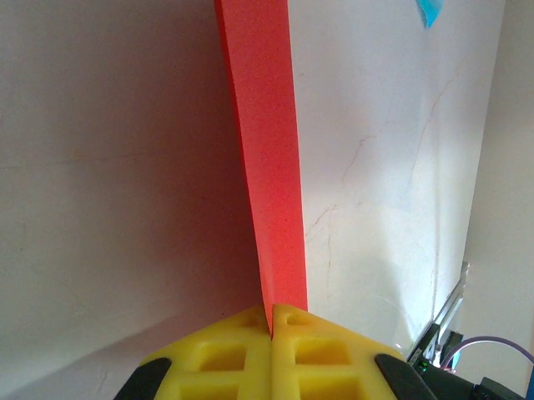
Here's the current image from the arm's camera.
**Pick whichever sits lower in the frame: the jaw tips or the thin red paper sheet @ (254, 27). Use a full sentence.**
In the frame, the jaw tips appear lower than the thin red paper sheet @ (254, 27).

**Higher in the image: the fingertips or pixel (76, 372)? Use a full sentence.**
The fingertips are higher in the image.

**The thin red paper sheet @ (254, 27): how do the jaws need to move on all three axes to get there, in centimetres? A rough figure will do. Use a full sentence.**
To bring the fingertips to the thin red paper sheet @ (254, 27), the gripper must move 1 centimeter to the left, 8 centimeters up and 6 centimeters forward.

